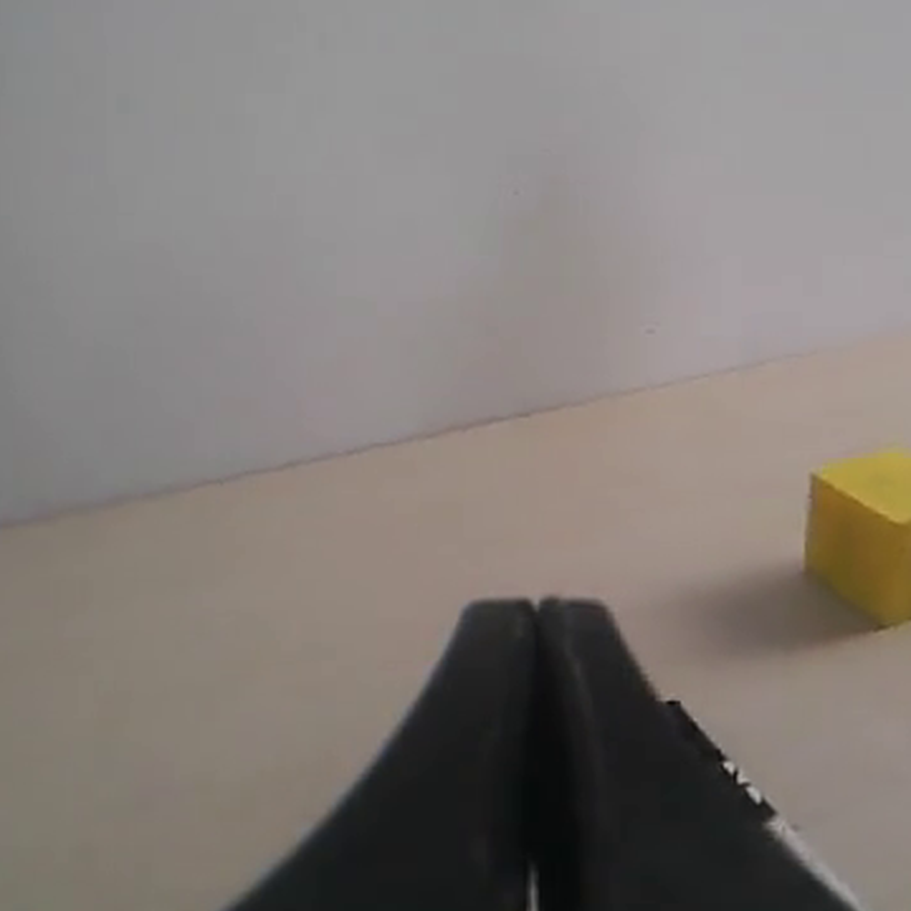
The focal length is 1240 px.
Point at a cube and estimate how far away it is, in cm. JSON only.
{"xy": [897, 540], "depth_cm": 60.2}
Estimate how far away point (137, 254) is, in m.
0.680
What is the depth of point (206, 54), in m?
0.654
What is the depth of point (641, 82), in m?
0.774
